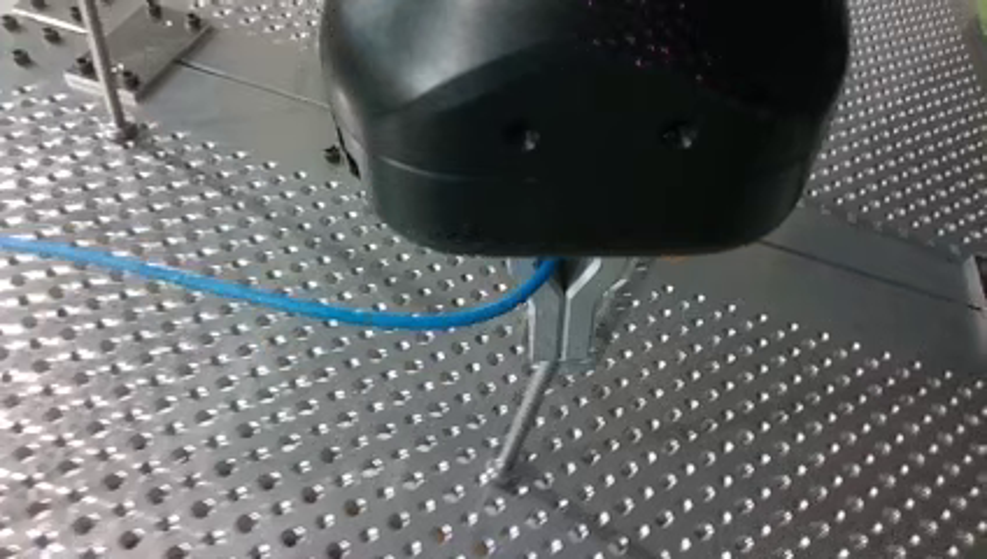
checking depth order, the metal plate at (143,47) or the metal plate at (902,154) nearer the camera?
metal plate at (143,47)
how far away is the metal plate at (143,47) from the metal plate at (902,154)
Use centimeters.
58.4
